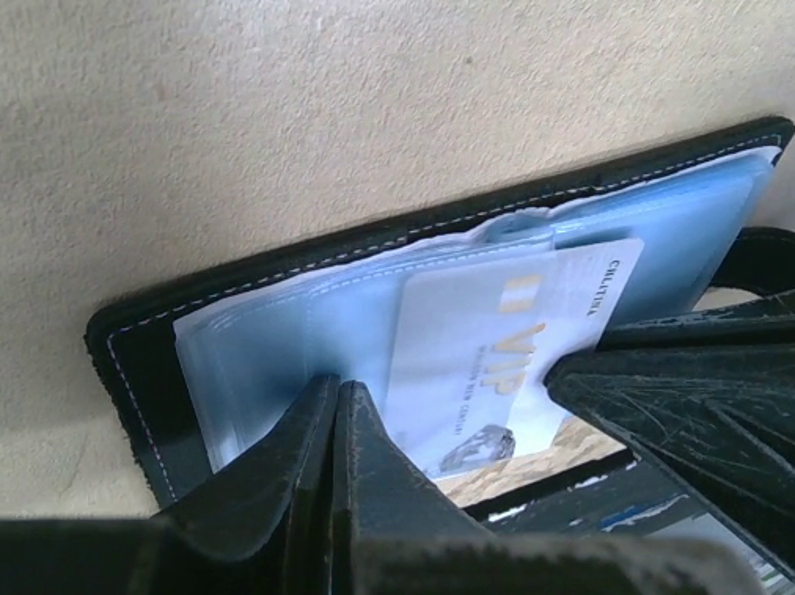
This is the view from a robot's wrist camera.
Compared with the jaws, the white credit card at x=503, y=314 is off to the right.
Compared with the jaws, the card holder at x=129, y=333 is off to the left.
